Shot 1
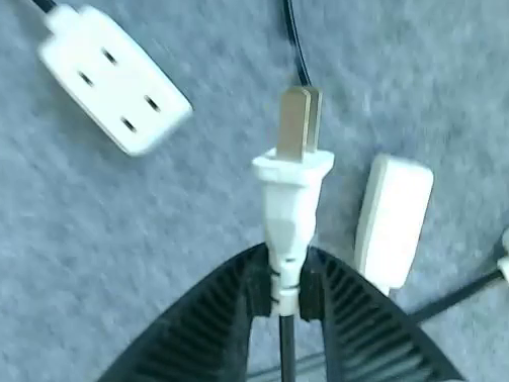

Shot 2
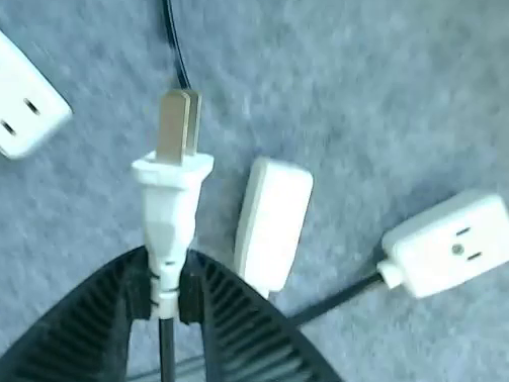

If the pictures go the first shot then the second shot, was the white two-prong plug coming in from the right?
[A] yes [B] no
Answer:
[A]
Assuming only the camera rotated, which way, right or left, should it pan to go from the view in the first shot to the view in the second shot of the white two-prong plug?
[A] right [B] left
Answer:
[A]
